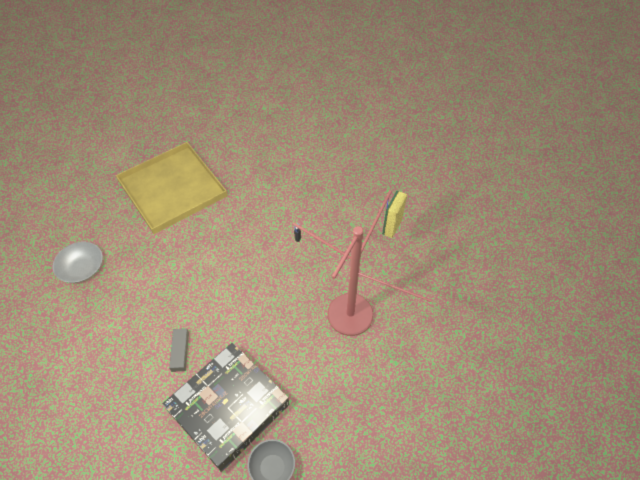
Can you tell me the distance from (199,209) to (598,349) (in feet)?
3.464

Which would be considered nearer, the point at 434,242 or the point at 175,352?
the point at 175,352

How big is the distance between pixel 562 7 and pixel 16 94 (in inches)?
76.53

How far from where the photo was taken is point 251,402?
3.814 feet

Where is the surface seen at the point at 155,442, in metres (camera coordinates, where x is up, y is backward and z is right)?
(-0.426, -1.165, -0.346)

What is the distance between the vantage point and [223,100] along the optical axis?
69.80 inches

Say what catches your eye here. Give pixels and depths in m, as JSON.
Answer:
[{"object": "tray", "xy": [171, 187], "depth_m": 1.561}, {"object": "sponge", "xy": [394, 214], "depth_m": 1.256}]

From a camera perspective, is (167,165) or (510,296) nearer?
(510,296)

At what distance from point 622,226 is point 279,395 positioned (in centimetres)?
101.8

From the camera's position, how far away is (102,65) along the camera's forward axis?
1873mm

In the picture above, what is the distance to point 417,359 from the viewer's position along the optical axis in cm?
127.1

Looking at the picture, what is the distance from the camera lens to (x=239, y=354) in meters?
1.224

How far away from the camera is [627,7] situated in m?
2.064

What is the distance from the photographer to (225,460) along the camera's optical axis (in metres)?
1.103

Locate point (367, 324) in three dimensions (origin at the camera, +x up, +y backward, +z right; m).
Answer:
(-0.199, -1.306, 0.112)

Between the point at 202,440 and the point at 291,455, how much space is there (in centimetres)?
18.2

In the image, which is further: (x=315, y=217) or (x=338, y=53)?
(x=338, y=53)

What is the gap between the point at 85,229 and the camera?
148.2 centimetres
